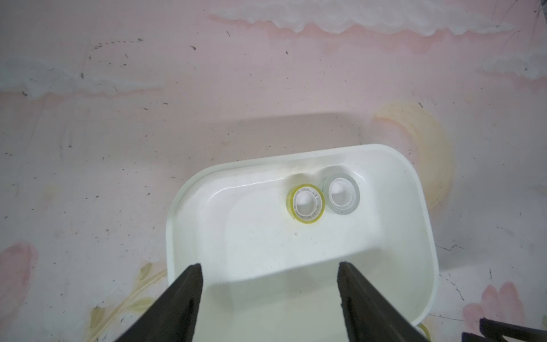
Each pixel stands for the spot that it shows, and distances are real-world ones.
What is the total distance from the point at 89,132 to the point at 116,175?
5.4 centimetres

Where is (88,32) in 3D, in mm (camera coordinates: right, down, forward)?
(-213, -147, 224)

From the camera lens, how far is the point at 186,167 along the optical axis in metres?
0.224

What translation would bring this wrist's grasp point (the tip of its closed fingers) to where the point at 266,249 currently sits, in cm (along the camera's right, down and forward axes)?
(-0.4, 4.0, 13.0)

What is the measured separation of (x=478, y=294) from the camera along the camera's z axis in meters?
0.267

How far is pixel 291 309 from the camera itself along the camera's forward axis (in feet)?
0.708

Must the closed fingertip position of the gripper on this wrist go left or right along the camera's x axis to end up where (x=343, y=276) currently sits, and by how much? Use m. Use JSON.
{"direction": "right", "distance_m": 0.036}

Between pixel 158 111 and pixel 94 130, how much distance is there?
0.069 meters

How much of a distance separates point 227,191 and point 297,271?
0.122m

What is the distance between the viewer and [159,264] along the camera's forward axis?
0.208 m

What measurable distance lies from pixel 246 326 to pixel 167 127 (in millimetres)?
223

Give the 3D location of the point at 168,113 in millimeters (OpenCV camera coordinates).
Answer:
(-121, -59, 228)

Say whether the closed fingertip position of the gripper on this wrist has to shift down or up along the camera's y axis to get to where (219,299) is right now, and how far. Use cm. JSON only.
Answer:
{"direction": "down", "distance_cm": 8.6}

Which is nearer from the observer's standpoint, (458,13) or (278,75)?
(278,75)

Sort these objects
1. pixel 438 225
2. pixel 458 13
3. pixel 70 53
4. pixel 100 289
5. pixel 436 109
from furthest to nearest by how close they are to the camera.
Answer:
pixel 458 13 > pixel 436 109 > pixel 438 225 > pixel 70 53 > pixel 100 289

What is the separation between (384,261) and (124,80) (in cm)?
37.6

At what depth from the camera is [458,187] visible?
0.928ft

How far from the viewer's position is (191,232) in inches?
8.49

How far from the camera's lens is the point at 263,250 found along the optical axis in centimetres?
22.4

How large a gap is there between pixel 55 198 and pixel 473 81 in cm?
58.7

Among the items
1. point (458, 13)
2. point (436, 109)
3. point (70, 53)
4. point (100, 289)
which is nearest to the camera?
point (100, 289)

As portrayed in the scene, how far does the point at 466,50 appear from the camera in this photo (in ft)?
1.038

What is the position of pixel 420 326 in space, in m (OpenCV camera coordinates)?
(0.193, 0.193, 0.247)

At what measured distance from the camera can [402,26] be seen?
0.301 m

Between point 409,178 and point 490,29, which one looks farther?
point 490,29

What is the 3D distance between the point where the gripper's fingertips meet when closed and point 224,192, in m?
0.142
